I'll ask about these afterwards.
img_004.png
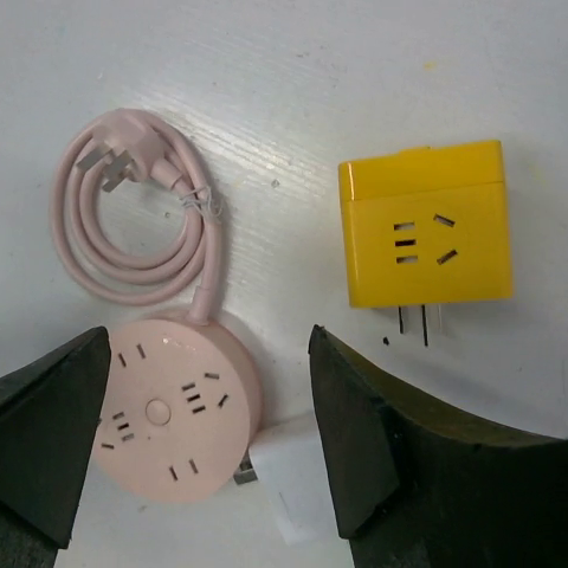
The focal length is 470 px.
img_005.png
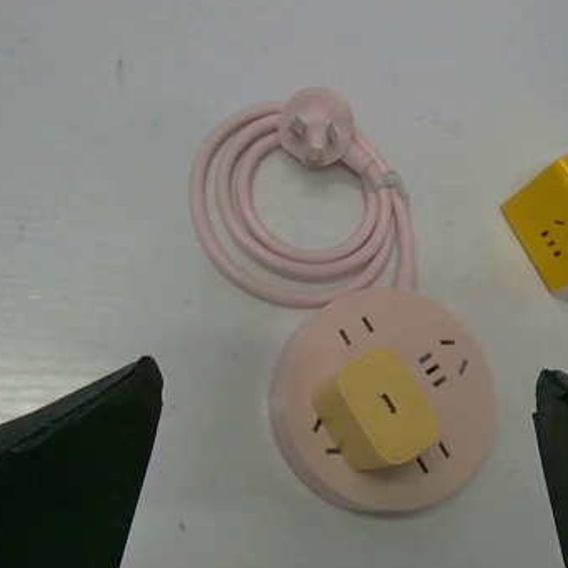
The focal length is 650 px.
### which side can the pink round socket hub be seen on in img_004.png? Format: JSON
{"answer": "left"}

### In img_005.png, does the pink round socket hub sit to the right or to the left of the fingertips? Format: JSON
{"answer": "right"}

